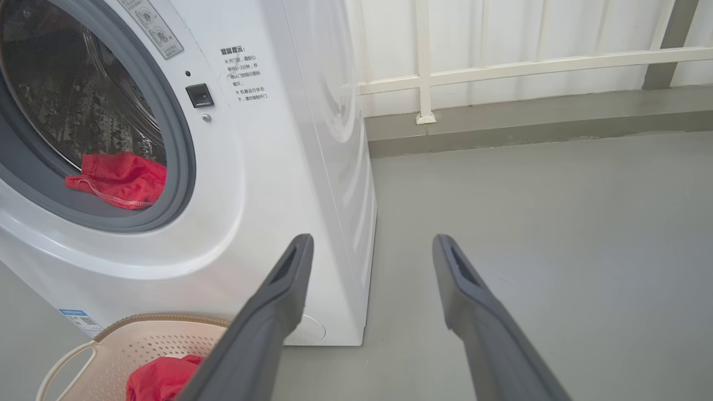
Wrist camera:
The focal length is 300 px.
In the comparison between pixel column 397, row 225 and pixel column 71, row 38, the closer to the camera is pixel column 71, row 38.
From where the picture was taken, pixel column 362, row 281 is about 0.530 metres away.
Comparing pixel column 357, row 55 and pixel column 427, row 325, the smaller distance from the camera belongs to pixel column 427, row 325.
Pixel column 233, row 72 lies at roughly 0.258 metres from the camera.
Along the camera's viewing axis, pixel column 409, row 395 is 0.449 metres out.
